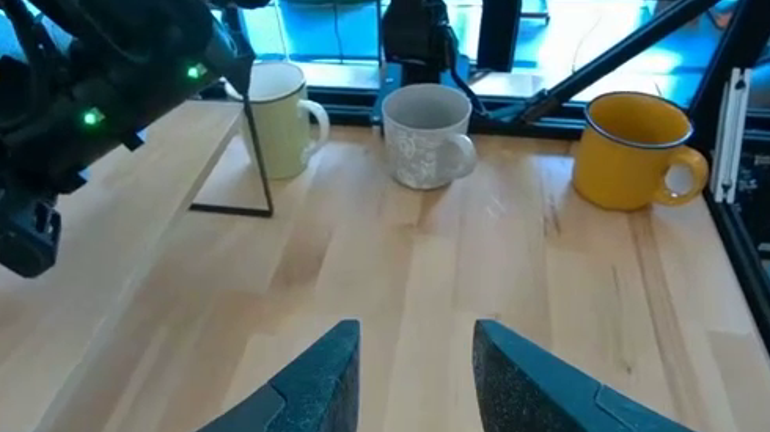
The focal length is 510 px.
1. If the amber-yellow mug at column 605, row 181 were nudged slightly rightward in the image, would it get farther sideways from the grey-beige patterned coffee mug at column 428, row 109?
Yes.
2. If you scanned the image starting at its right edge, which would you reach last, the amber-yellow mug at column 605, row 181 or the grey-beige patterned coffee mug at column 428, row 109?
The grey-beige patterned coffee mug.
3. Looking from the bottom of the picture upward, is the amber-yellow mug at column 605, row 181 seen later than the grey-beige patterned coffee mug at column 428, row 109?
No.
